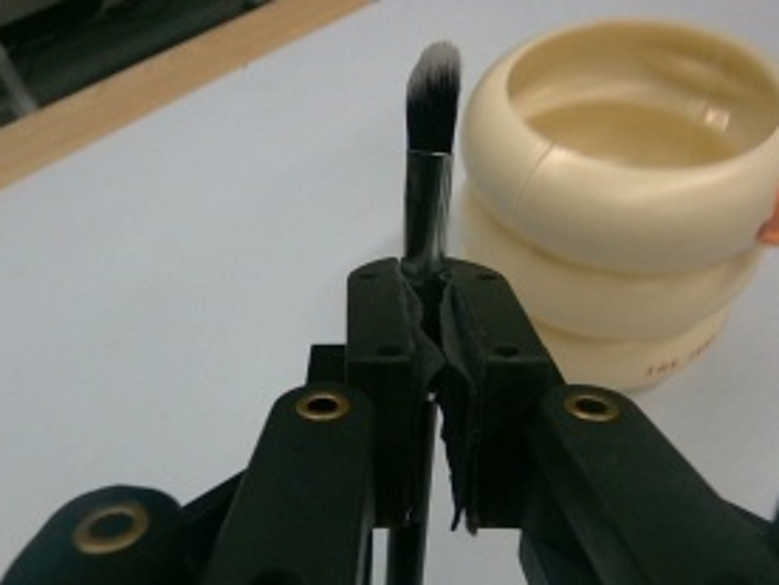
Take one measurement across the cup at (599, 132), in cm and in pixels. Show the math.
Real size ≈ 10.5 cm
Opposite edges: (525, 44), (735, 293)
Size in pixels = √((735 - 525)² + (293 - 44)²) = 326 px
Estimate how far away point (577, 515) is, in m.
0.067
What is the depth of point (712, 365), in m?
0.237
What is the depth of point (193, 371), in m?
0.256
